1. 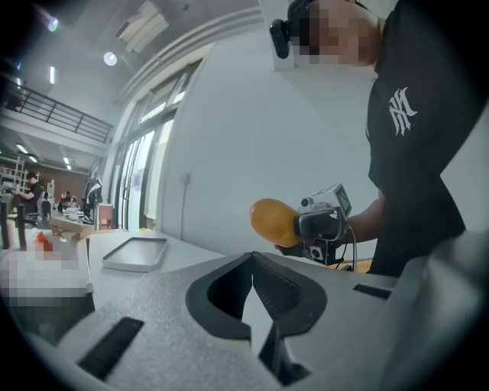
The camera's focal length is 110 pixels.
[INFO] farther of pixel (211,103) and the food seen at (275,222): Pixel (211,103)
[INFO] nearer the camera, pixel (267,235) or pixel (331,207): Pixel (267,235)
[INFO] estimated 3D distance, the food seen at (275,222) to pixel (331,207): 12.6 cm
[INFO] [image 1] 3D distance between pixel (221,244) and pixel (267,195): 45.9 cm
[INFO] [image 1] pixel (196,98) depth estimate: 101.1 cm
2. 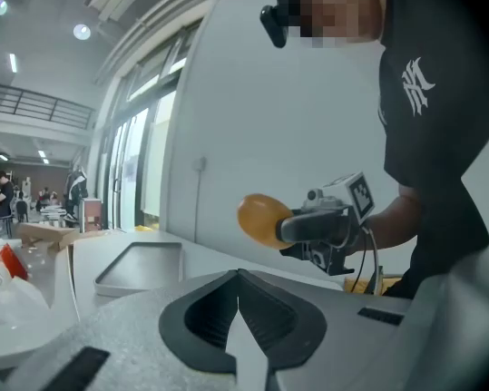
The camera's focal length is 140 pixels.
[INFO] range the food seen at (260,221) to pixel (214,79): 114.5 cm
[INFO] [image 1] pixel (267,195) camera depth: 70.1 cm
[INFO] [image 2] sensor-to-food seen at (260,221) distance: 16.5 cm
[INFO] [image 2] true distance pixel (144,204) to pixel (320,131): 183.8 cm
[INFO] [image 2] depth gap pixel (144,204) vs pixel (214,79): 58.4 cm
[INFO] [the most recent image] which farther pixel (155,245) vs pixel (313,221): Pixel (155,245)
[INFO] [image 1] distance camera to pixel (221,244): 75.2 cm
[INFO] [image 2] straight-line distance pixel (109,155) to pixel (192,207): 240.5 cm
